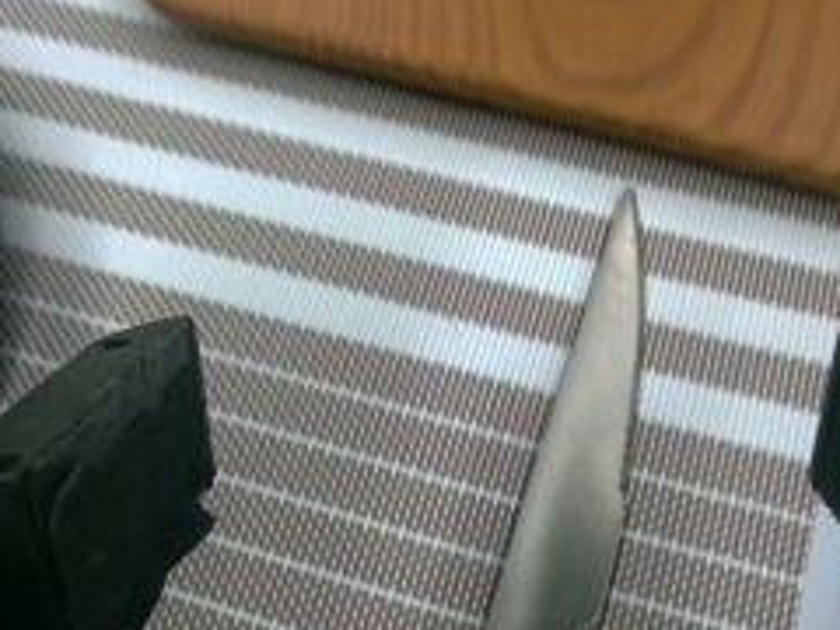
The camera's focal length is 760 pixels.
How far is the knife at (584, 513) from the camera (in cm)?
15.6
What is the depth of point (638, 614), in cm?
15.4
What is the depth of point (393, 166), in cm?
18.3
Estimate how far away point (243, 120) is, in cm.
18.8
